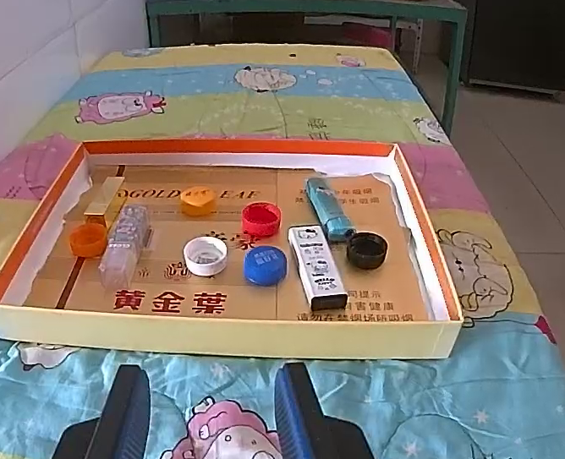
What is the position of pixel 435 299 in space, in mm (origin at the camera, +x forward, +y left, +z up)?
(346, -106, -47)

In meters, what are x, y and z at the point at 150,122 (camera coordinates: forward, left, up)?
(0.582, 0.151, 0.125)

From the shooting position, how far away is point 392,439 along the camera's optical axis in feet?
0.869

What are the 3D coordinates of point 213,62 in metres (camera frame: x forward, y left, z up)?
(0.774, 0.103, 0.261)

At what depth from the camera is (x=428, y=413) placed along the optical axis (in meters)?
0.279

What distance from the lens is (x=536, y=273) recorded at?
1.199 meters

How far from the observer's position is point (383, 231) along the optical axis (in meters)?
0.415

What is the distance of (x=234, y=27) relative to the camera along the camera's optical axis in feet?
6.313

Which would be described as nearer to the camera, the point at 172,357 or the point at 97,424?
the point at 97,424

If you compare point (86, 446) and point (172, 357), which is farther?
point (172, 357)

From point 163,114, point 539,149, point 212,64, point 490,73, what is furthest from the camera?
point 490,73

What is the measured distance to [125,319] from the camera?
0.287 metres

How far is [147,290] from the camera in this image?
35.1 centimetres

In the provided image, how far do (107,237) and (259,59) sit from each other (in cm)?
49.5

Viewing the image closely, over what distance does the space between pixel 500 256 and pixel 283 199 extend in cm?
19.1

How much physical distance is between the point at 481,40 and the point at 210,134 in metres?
1.979

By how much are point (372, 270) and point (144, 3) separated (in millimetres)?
1048

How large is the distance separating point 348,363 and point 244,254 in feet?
0.401

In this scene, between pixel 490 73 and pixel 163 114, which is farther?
pixel 490 73

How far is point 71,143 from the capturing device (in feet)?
1.750

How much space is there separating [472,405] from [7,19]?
61.0 centimetres

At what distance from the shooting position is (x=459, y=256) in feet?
1.297

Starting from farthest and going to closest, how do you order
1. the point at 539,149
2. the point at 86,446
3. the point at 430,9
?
the point at 539,149
the point at 430,9
the point at 86,446
